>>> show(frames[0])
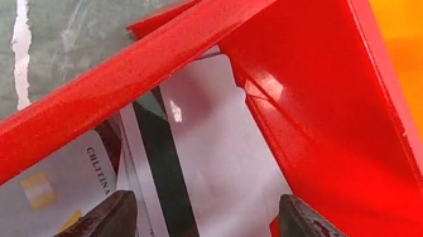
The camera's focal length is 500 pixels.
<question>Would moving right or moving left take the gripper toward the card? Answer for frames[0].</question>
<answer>left</answer>
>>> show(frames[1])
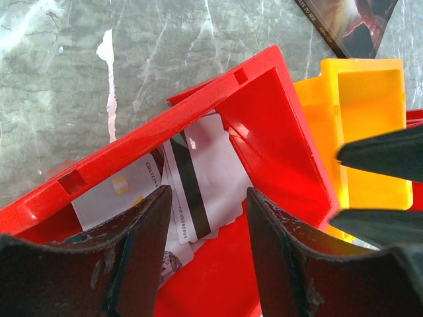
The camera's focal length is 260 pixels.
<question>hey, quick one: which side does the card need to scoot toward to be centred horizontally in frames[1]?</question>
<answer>right</answer>
